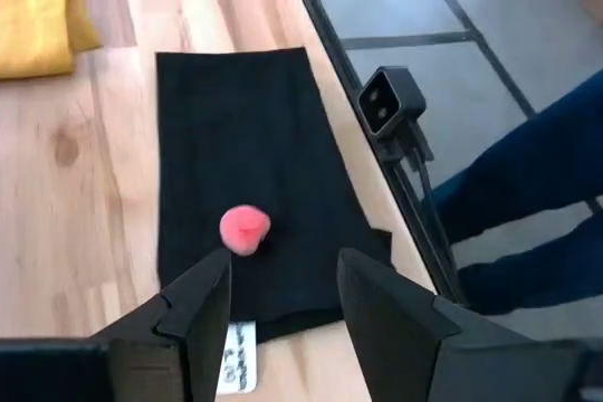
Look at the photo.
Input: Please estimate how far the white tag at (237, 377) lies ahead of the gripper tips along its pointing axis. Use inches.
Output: 3.2 inches.
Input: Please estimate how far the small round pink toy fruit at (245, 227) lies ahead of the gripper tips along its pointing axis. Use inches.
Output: 4.9 inches.
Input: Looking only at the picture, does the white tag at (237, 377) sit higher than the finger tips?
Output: No.
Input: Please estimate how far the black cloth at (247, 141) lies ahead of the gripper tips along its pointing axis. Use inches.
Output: 8.0 inches.
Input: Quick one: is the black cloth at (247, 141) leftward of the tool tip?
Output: Yes.
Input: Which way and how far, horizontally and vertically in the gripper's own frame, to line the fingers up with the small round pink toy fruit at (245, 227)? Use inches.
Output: Left by 0.8 inches, down by 1.6 inches.
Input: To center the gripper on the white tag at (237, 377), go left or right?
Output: Left.
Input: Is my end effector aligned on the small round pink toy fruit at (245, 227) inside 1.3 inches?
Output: No.
